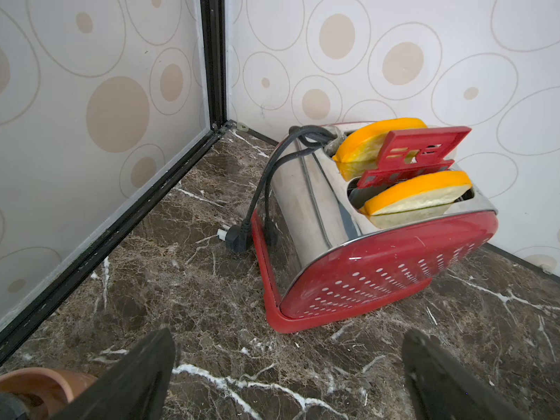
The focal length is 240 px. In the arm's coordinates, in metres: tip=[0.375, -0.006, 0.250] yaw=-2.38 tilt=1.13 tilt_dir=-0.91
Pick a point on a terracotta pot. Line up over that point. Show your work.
Terracotta pot: at (57, 385)
Going straight down, the gripper lands at: (243, 380)
Gap right in the picture ≈ -0.153 m
Gap up in the picture ≈ -0.009 m
Picture right, in the arm's axes = (cos(yaw), sin(yaw)) = (cos(-2.38), sin(-2.38)) = (-0.724, -0.690)
Picture up, in the arm's axes = (-sin(yaw), cos(yaw)) = (0.690, -0.724)
Move = gap right × picture right + gap up × picture up = -0.153 × (-0.724, -0.690) + (-0.009) × (0.690, -0.724) = (0.105, 0.112) m
Goal = tip + move = (0.375, -0.006) + (0.105, 0.112) = (0.480, 0.106) m
Distance to move = √(0.105² + 0.112²) = 0.154 m
Already lined up (within 0.02 m)? 0.154 ≥ 0.02, so no
